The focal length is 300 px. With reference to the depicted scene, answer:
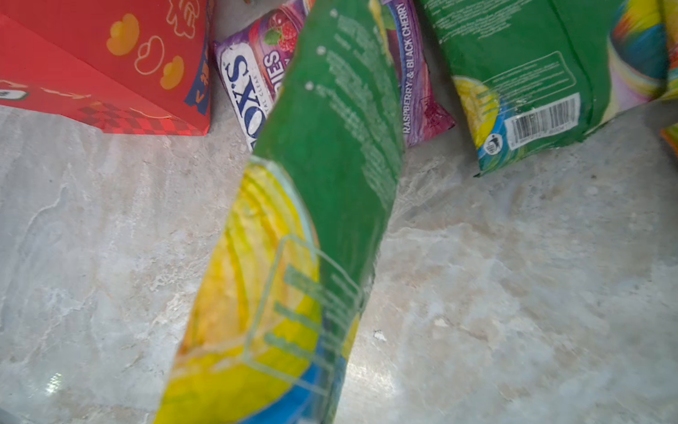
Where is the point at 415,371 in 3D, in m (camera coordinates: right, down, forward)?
(0.052, 0.107, 0.231)

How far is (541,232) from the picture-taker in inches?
8.91

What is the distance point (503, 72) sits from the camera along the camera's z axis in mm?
195

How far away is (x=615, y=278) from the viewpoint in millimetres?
224

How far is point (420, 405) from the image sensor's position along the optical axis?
0.231 m

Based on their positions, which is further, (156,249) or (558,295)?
(156,249)

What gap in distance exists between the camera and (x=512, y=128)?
0.200 m

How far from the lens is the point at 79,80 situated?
0.142m

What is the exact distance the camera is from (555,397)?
0.740 ft

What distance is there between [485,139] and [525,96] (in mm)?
28

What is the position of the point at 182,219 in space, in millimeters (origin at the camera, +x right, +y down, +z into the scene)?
(-137, 6, 245)

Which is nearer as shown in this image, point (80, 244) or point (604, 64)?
point (604, 64)

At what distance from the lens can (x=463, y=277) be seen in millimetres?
229

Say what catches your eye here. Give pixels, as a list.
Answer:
- green packet (320, 175)

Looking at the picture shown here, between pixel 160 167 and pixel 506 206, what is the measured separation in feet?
0.889

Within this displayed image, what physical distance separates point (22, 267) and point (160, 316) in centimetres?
16.9

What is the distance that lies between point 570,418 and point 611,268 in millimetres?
93

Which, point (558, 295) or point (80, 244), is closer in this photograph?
point (558, 295)
